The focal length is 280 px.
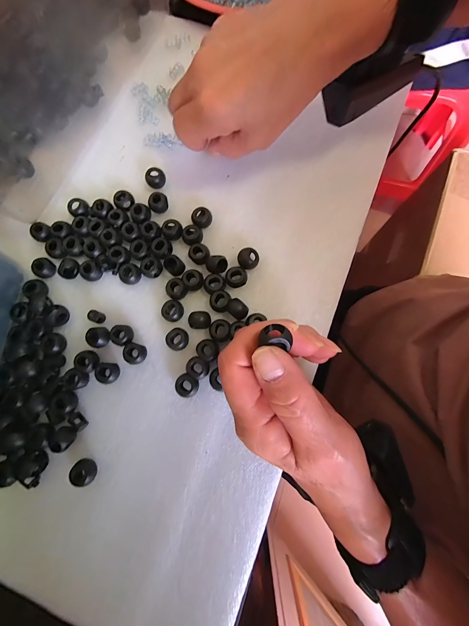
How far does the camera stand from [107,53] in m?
0.311

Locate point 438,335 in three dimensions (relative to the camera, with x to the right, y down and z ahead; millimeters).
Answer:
(222, 24, 300)

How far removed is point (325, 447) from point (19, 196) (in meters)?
0.336

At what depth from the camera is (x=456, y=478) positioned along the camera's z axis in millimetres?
230

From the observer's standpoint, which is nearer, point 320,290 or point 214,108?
point 214,108

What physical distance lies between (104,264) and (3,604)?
0.342m

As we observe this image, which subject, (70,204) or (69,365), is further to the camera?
(70,204)

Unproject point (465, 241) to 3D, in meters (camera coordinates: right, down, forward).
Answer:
(0.519, -0.161, 0.621)

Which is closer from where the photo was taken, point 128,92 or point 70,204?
point 70,204

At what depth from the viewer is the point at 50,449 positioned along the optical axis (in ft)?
0.754

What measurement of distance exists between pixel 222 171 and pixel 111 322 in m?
0.180

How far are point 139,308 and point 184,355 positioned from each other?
63mm

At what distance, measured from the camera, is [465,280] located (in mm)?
403

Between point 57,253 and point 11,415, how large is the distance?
0.485 feet

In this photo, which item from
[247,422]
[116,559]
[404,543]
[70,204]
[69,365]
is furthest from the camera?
[116,559]

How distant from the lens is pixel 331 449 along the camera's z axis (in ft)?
0.448

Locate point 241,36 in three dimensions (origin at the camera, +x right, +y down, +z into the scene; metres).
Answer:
(0.005, -0.185, 0.185)

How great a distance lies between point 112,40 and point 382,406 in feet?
1.686

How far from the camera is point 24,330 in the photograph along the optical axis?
0.811ft

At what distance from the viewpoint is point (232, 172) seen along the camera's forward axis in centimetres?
27.2

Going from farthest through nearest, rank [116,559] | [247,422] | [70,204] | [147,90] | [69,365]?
[116,559] > [147,90] > [70,204] > [69,365] > [247,422]

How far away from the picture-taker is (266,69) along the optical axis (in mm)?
183

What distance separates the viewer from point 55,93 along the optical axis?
0.976ft
